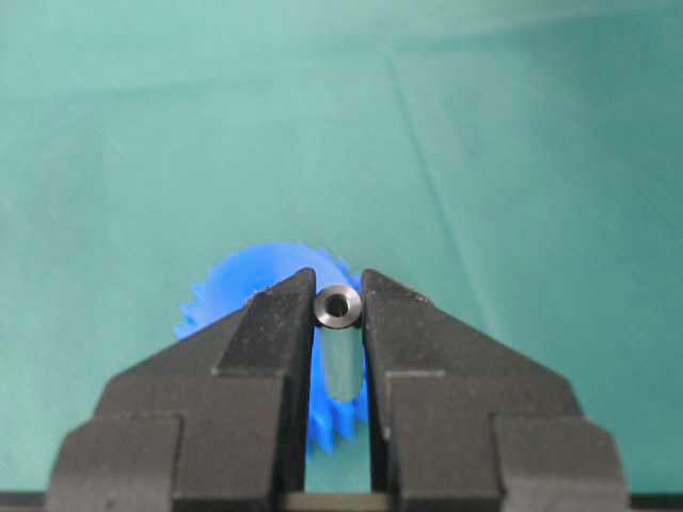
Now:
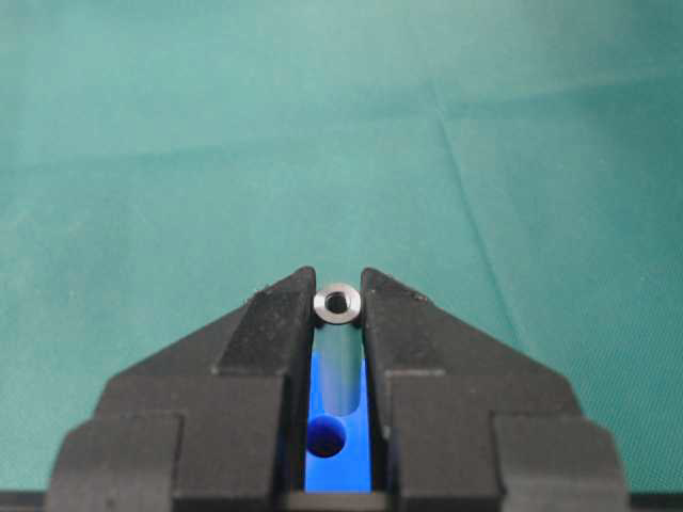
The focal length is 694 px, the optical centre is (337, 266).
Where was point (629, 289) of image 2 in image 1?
[555, 202]
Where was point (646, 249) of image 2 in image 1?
[572, 167]
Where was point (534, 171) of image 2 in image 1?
[475, 102]
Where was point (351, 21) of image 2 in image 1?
out of view
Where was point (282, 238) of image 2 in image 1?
[246, 162]
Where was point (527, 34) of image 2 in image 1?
out of view
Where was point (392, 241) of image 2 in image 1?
[346, 164]
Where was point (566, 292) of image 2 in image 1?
[500, 205]
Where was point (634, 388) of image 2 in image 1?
[556, 283]
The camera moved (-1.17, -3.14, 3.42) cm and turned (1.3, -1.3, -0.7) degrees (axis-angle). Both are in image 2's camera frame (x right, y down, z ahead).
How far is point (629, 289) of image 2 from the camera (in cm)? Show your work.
In image 1: (555, 202)
Lens distortion: small
Without the rotation = (555, 202) rotated by (-1.3, 1.3, 0.7) degrees = (573, 220)
Disparity in y = 220 − 289 = -69 px
Pixels from centre = 220 − 266 = -46 px
Depth = (focal length × move down − pixels from centre × move ahead) ÷ disparity = (694 × (-3.14) − (-46) × 3.42) ÷ (-69) = (-2179.16 − (-157.32)) ÷ (-69) = -2021.84 ÷ (-69) = 29.3 cm
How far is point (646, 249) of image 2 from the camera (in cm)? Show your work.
In image 1: (572, 167)
Lens distortion: small
Without the rotation = (572, 167) rotated by (-1.3, 1.3, 0.7) degrees = (590, 185)
Disparity in y = 185 − 249 = -64 px
Pixels from centre = 185 − 266 = -81 px
Depth = (focal length × move down − pixels from centre × move ahead) ÷ disparity = (694 × (-3.14) − (-81) × 3.42) ÷ (-64) = (-2179.16 − (-277.02)) ÷ (-64) = -1902.14 ÷ (-64) = 29.7 cm
